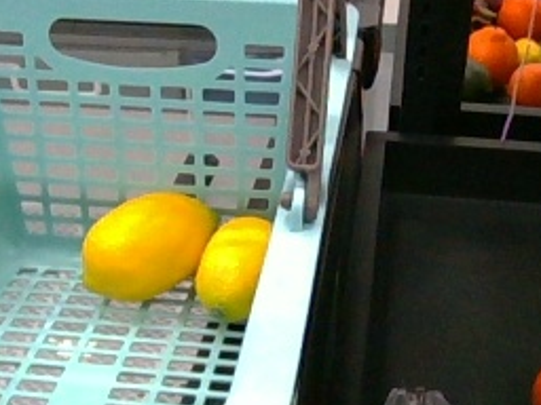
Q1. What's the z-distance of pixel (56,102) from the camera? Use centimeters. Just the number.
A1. 55.8

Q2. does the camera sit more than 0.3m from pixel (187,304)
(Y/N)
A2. Y

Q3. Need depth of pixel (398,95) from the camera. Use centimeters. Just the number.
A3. 102.4

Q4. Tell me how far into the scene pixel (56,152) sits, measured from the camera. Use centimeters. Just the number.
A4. 57.6

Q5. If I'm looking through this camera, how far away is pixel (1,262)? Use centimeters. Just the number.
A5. 59.3

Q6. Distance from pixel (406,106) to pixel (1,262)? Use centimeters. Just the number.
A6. 54.1

